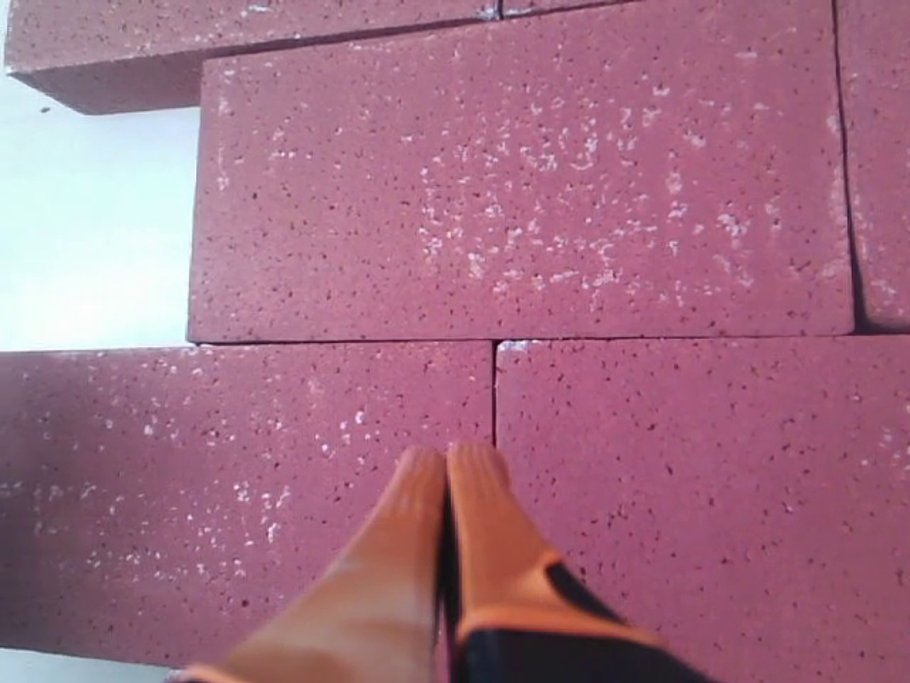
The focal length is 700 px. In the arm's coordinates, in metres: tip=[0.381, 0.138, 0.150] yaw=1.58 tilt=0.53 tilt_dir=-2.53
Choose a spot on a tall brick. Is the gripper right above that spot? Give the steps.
Tall brick: pixel (605, 171)
Spot straight below the gripper: (558, 435)
Gap right in the image ≈ 0.015 m
Gap up in the image ≈ 0.091 m
Image right, in the arm's axes = (cos(yaw), sin(yaw)) = (cos(1.58), sin(1.58)) = (-0.009, 1.000)
Image up, in the arm's axes = (-sin(yaw), cos(yaw)) = (-1.000, -0.009)
Move = gap right * image right + gap up * image up = 0.015 * (-0.009, 1.000) + 0.091 * (-1.000, -0.009) = (-0.091, 0.014) m
Target = tip + move = (0.381, 0.138) + (-0.091, 0.014) = (0.290, 0.152) m
Distance to move = sqrt((-0.091)^2 + 0.014^2) = 0.092 m
Lined up (within 0.02 m)? 0.092 >= 0.02, so no
